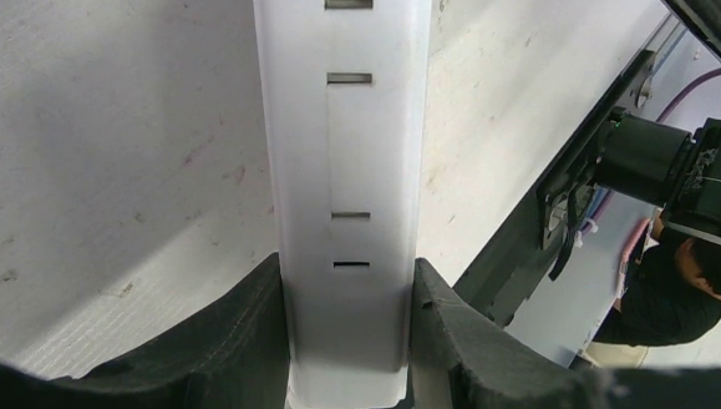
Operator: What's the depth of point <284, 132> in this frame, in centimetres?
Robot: Somewhere near 10.0 centimetres.
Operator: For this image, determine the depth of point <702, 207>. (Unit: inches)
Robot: 14.3 inches.
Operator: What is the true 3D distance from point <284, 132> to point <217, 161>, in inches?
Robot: Somewhere around 2.5 inches.
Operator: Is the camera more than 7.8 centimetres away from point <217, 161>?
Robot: yes
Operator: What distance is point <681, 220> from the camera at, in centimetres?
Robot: Around 38.0 centimetres.
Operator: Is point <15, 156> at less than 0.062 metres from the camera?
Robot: no
